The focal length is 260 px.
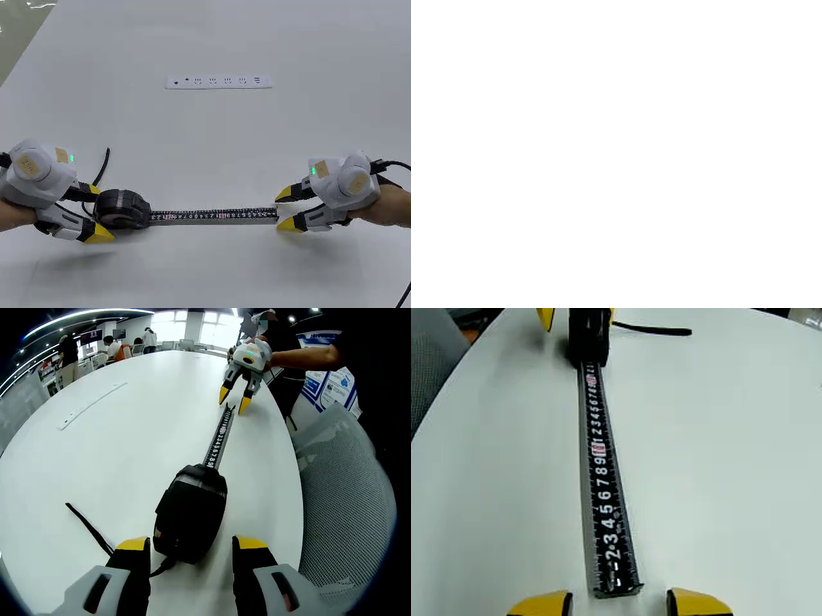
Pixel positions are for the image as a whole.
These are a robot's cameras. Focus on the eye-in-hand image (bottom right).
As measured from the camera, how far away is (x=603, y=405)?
225 mm

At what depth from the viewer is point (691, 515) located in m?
0.165

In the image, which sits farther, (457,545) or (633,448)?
(633,448)

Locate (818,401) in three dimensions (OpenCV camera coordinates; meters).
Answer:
(0.296, -0.093, 0.280)

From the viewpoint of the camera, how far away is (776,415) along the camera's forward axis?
0.798ft

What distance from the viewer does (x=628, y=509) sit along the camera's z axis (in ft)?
0.548

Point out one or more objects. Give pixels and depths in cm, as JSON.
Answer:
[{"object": "blade", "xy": [599, 475], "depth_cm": 17.1}]

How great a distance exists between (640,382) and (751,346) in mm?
267

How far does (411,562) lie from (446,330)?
1.170 ft

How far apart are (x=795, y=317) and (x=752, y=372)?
4973 mm

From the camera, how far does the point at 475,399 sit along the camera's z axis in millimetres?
245

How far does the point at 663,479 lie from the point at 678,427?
60 mm

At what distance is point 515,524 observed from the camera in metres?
0.157

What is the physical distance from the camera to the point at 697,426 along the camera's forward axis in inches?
8.75

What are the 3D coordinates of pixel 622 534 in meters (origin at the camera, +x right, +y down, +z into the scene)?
(0.003, 0.042, 0.142)

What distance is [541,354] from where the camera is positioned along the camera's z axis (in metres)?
0.308

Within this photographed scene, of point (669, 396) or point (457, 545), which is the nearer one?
point (457, 545)

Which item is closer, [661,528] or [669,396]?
[661,528]
